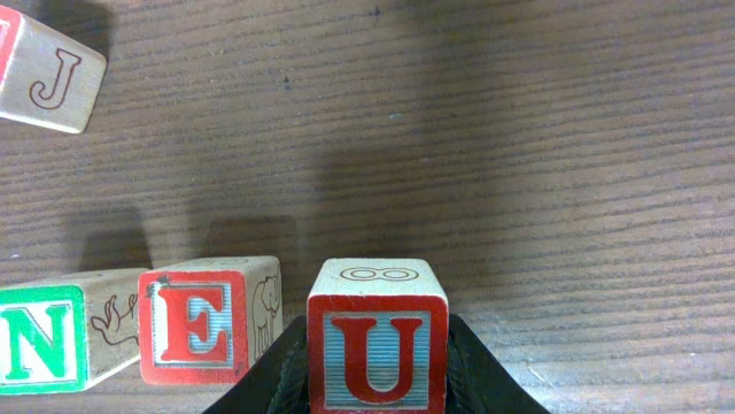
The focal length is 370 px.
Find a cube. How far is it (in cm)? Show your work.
Location: (376, 308)
Edges: (308, 336), (447, 336)
Span in the image = 447 - 308 = 139 px
True span ≈ 2.9 cm
Distance = focal length · true span / span in the image = 370 · 2.9 / 139 = 7.7 cm
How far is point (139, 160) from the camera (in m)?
0.130
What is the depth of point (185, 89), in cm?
12.9
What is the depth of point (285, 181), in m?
0.126
